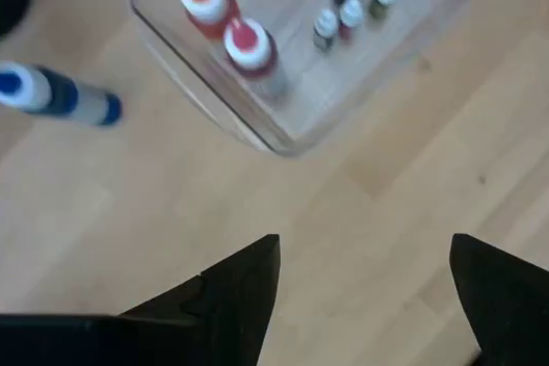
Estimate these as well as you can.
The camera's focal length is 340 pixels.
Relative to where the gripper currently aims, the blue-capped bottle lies eight inches left and two inches up.
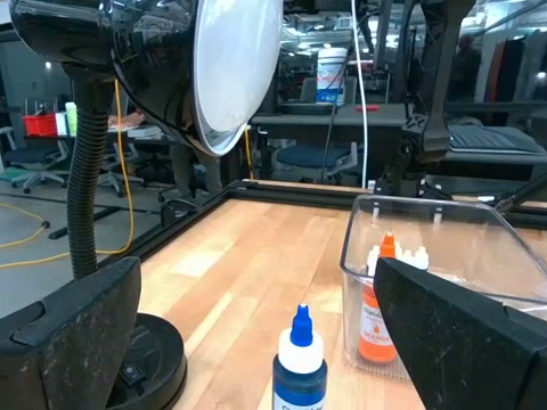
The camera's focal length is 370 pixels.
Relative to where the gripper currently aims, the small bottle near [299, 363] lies one inch right and four inches down.
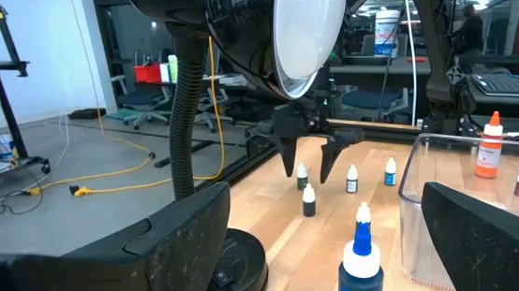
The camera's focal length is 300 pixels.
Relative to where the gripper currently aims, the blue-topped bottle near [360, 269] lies one inch right and four inches down.
